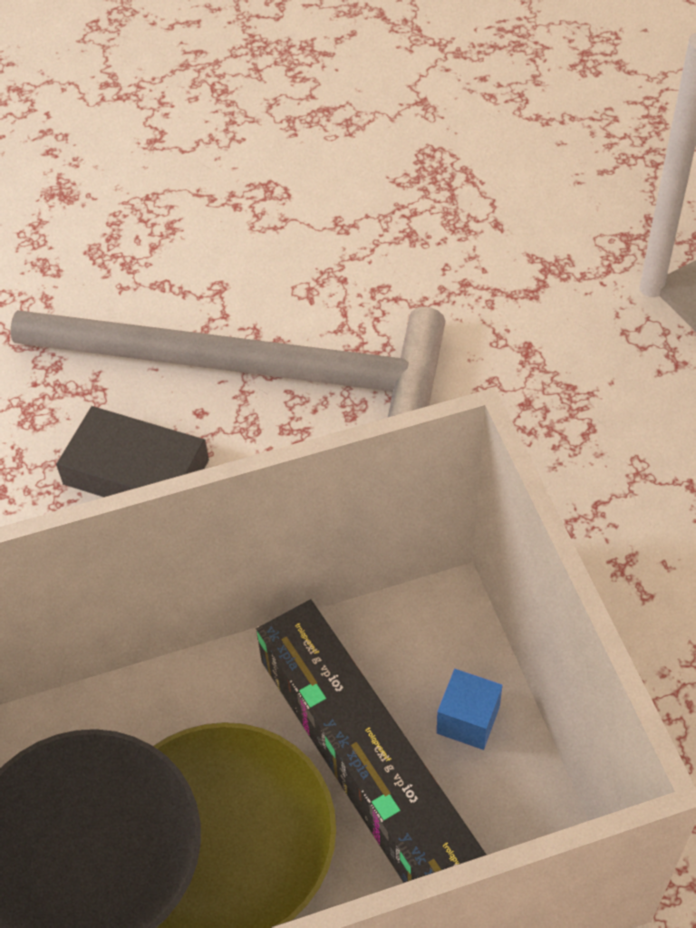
> Estimate depth: the box at pixel x=126, y=454. Answer in cm. Roughly is fine. Don't use digits.
ninety-six centimetres
> Compute the depth of the hammer at pixel x=254, y=353 in camera coordinates. Answer in cm. Roughly is fine. Don't use digits.
one hundred one centimetres
> Checking: how far is the block at pixel x=468, y=709 from my camera right now (cm)? Roughly is fine. Don't use digits.
eighty-four centimetres
> distance from the box at pixel x=126, y=454 to the block at pixel x=468, y=709 (cm)? Roughly is fine. Don't use digits.
twenty-nine centimetres
> Does the camera see the point at x=128, y=496 from a shorter distance than the point at x=547, y=295?
yep
> In this image, which is closer: the point at x=489, y=813 or the point at x=97, y=72?
the point at x=489, y=813
> depth of the point at x=327, y=874
Answer in cm. Roughly is fine. Don't use digits.
eighty-one centimetres
> The point at x=191, y=655 farther than the point at x=155, y=750 by (cm)? Roughly is fine. Don't use digits.
twelve centimetres
